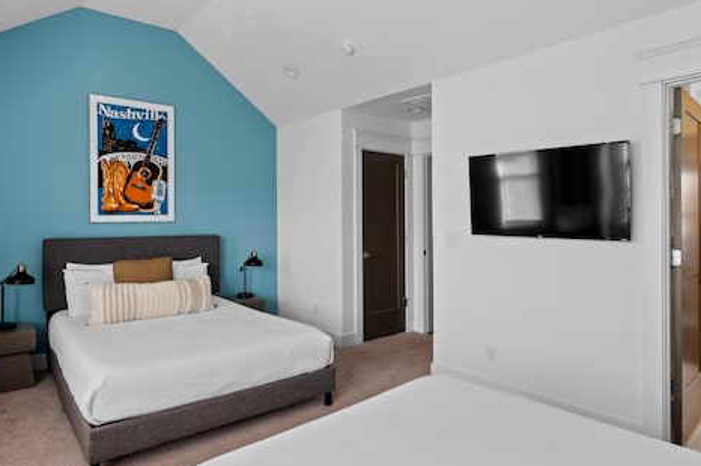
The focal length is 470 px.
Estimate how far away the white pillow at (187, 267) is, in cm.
457.8
